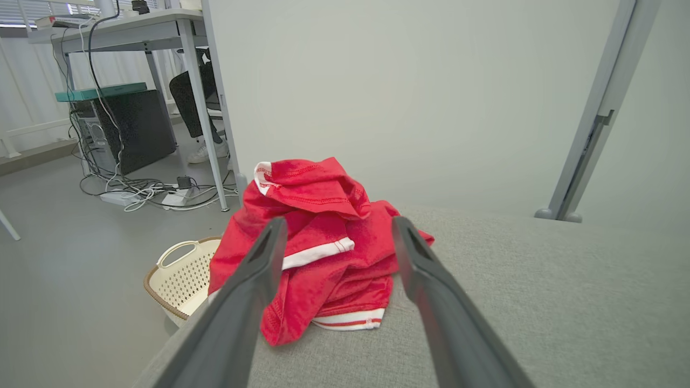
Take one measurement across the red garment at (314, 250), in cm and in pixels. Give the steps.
True size ≈ 16.9 cm
Edges: (271, 344), (349, 177)
Apparent size = √((349 - 271)² + (344 - 177)²) = 184 px
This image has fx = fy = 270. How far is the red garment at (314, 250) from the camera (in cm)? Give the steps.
Depth = focal length × true size / apparent size = 270 × 16.9 / 184 = 24.8 cm
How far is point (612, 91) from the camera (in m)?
0.554
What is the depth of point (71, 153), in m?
1.777
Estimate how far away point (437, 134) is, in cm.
70.3
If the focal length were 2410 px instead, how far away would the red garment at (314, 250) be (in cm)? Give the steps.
Depth = focal length × true size / apparent size = 2410 × 16.9 / 184 = 221.4 cm
